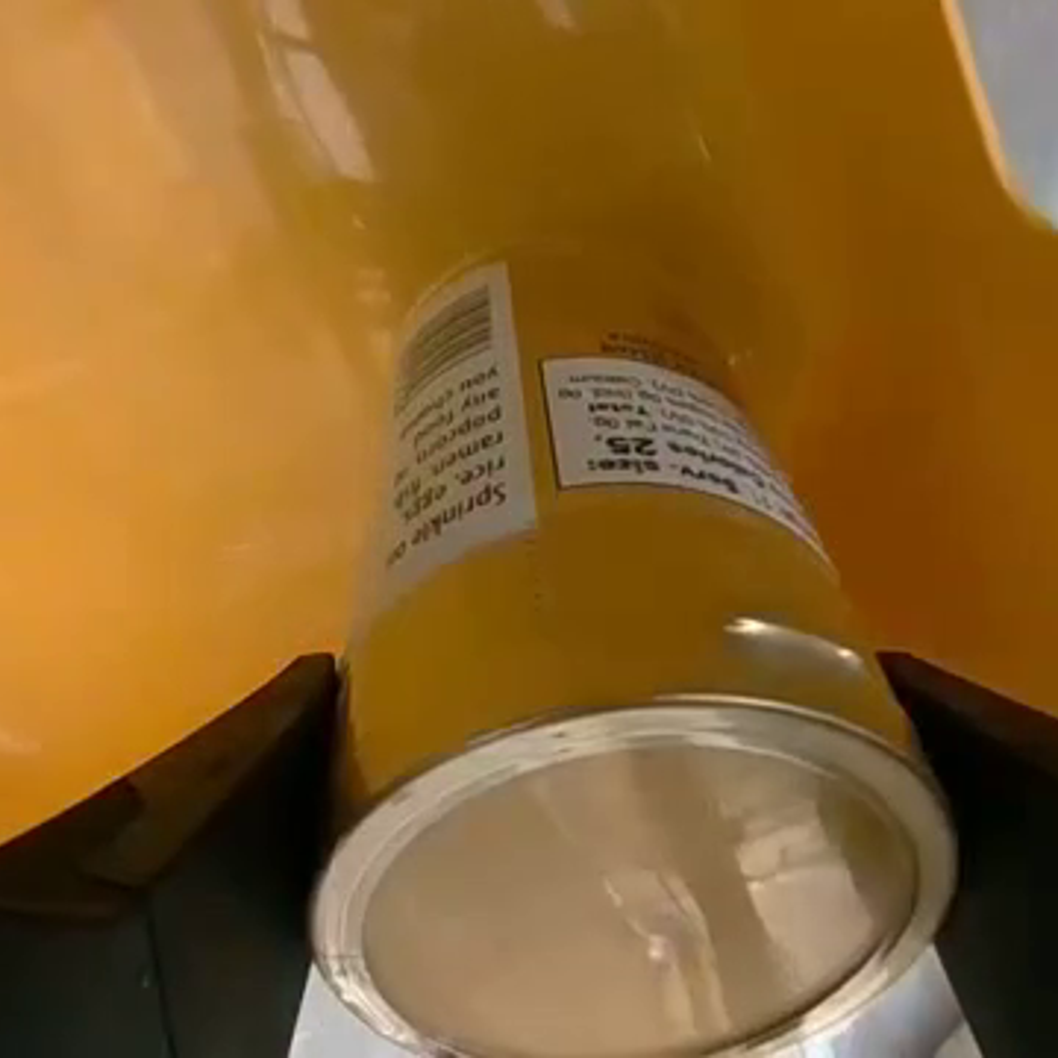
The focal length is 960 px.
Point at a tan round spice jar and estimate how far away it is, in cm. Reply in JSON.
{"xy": [603, 589], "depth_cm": 8.3}
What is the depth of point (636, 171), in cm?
18.0
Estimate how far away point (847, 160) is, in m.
0.15
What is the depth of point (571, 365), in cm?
11.1
